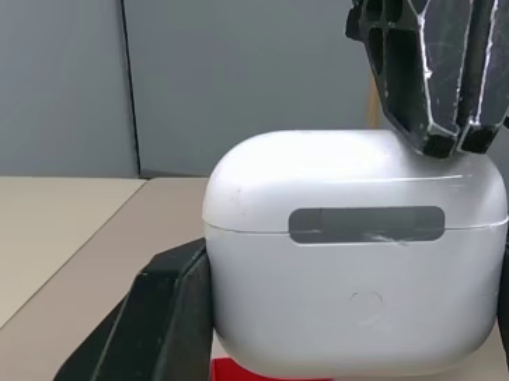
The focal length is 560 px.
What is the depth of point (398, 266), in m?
0.090
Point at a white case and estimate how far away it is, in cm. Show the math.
Location: (344, 276)
Endpoints: (209, 257), (502, 248)
Size in pixels = √((502 - 209)² + (257 - 248)²) = 293 px
Actual size ≈ 4.8 cm
Depth = focal length × actual size / size in pixels = 560 × 4.8 / 293 = 9.2 cm
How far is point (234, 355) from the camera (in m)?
0.097
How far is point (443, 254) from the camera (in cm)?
8.9
